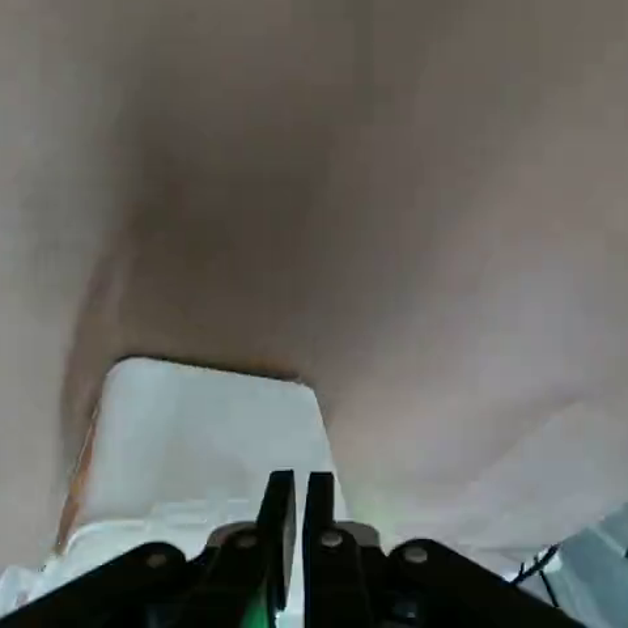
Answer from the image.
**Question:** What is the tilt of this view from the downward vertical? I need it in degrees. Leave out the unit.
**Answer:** 48

